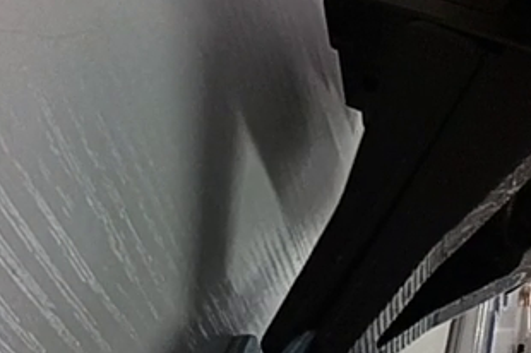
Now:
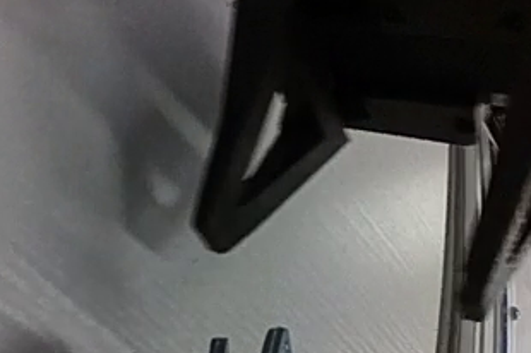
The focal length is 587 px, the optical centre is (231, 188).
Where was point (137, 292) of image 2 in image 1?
[245, 310]
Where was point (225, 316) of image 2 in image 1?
out of view
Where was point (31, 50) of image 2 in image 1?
out of view
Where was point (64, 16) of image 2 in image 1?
out of view
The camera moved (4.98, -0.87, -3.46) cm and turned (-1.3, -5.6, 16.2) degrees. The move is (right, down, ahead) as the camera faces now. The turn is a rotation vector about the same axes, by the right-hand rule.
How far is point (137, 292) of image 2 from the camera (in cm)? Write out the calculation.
In image 1: (245, 310)
Lens distortion: small
With the camera's turn undone = (245, 310) rotated by (1.3, 5.6, -16.2) degrees = (334, 281)
Shift in x = 334 - 137 = 197 px
Pixels from centre = 334 - 231 = 103 px
Depth = (focal length × move right - pixels from centre × move ahead) / shift = (587 × 4.98 - 103 × (-3.46)) / 197 = (2923.26 - (-356.38)) / 197 = 3279.64 / 197 = 16.6 cm
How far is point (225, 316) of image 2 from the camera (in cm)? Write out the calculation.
In image 1: out of view, so can't triangulate
Depth ≈ 19.1 cm
